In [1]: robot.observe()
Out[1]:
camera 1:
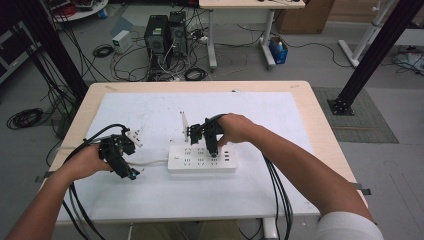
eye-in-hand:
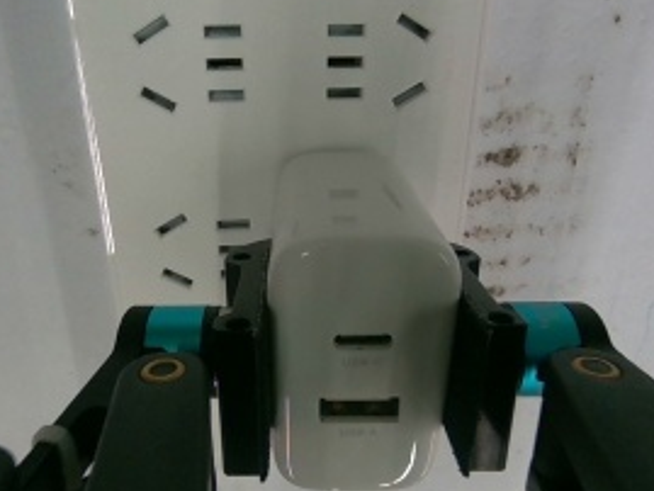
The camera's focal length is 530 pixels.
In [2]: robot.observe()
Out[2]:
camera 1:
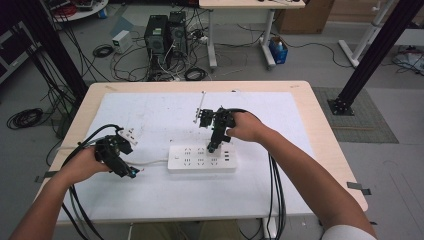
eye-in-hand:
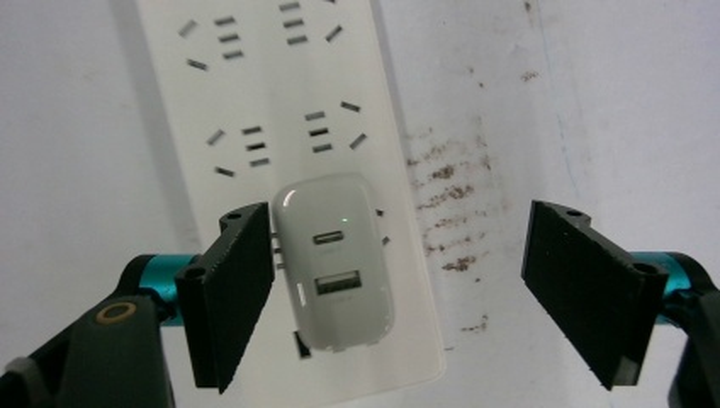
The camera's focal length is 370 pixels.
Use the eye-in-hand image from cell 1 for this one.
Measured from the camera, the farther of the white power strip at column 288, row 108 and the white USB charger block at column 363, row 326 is the white power strip.
